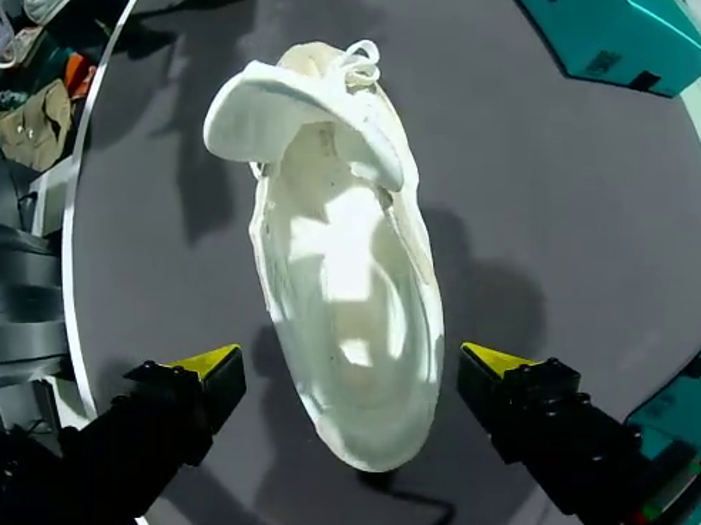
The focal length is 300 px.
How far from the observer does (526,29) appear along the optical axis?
23.8 cm

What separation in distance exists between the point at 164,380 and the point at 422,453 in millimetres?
222

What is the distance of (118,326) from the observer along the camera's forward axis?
0.24 meters

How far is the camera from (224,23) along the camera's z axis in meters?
0.26

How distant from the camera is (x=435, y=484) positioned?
0.21 meters

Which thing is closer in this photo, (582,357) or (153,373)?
(153,373)

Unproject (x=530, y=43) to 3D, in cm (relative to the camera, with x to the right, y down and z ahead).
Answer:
(21.3, -25.2, 23.6)

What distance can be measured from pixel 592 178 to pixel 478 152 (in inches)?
5.17

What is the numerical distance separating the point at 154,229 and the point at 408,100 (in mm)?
265

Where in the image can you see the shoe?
(338, 299)

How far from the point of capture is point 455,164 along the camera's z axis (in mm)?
230

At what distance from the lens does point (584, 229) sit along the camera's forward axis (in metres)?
0.22

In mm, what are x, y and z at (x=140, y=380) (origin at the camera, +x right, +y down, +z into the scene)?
(-61, 36, 68)

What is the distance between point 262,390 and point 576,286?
0.28 metres

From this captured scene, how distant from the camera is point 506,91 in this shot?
233mm

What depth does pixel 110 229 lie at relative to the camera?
24.9cm

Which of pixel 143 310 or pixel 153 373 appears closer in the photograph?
pixel 153 373

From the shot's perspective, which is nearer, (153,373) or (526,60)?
(153,373)
